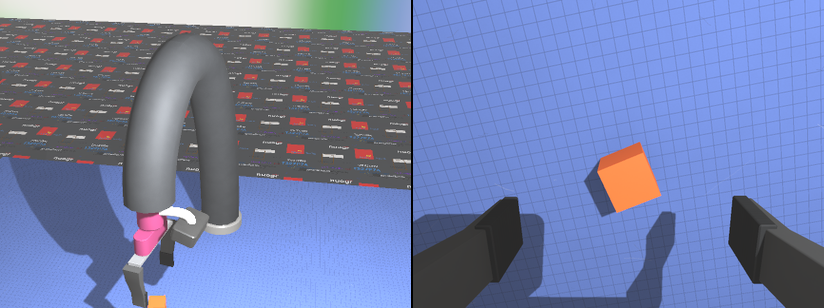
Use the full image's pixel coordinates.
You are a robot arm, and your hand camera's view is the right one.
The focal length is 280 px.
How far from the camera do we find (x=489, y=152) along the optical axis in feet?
0.61

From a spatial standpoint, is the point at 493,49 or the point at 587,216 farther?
the point at 587,216

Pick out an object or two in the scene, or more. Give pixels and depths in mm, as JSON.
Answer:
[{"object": "block", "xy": [628, 178], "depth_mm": 159}]

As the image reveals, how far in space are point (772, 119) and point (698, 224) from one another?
8.5cm

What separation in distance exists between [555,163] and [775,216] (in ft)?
0.51

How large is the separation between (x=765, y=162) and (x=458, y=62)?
0.671 ft

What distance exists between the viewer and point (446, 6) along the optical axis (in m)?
0.16

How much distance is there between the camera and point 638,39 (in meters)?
0.17

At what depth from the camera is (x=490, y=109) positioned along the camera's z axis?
178 mm

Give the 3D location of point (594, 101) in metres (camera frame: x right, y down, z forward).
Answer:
(-0.015, -0.033, 0.176)

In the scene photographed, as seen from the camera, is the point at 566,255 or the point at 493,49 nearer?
the point at 493,49

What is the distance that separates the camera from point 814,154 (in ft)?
0.60

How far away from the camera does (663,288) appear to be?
0.21 m

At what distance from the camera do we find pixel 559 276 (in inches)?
8.25

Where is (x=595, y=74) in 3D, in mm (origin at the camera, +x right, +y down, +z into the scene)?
(-14, -49, 171)

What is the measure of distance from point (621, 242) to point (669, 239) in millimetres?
34

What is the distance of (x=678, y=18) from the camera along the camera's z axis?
0.534 feet
